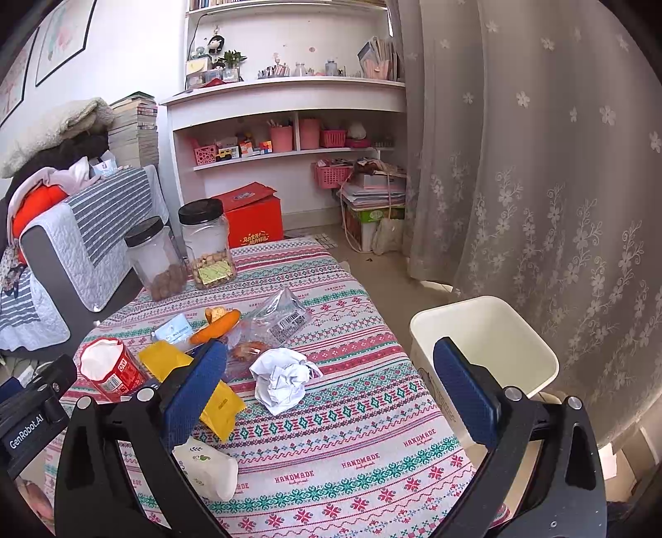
The nearer to the camera, of the surface at <313, 429> and the bin @ <484, 344>, is the surface at <313, 429>.
The surface at <511, 301> sits 58.5 cm from the camera.
Of the surface at <279, 75> and the surface at <116, 240>, the more distant from the viewpoint is the surface at <279, 75>.
